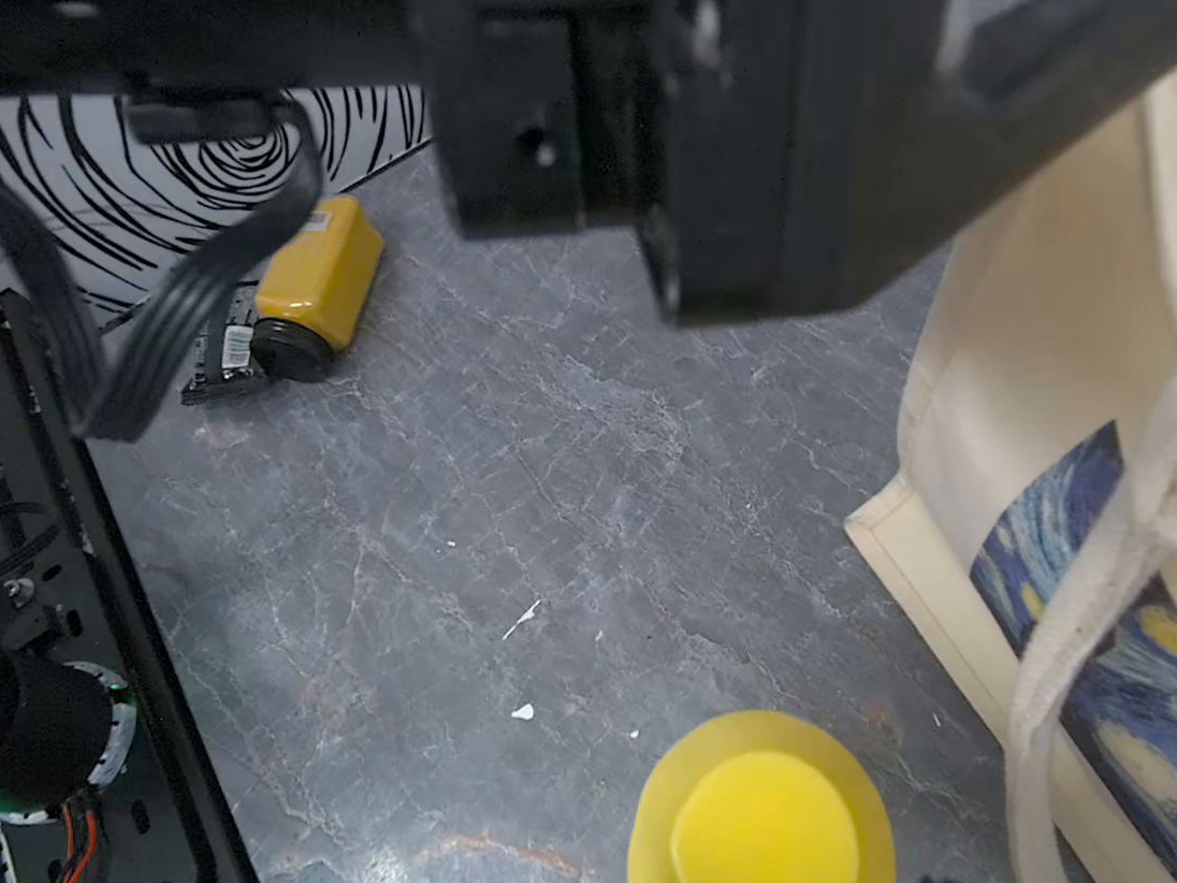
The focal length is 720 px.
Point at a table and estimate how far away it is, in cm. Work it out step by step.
Position in the image: (468, 560)
Edges: (199, 720), (907, 624)
Size in the image = sqrt((907 - 199)**2 + (720 - 624)**2) = 714 px
Physical size ~ 35.9 cm
Depth = focal length * physical size / size in the image = 720 * 35.9 / 714 = 36.2 cm
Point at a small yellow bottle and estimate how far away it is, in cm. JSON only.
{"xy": [765, 859], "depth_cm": 10.5}
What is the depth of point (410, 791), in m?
0.34
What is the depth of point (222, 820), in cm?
34.4
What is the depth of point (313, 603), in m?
0.39
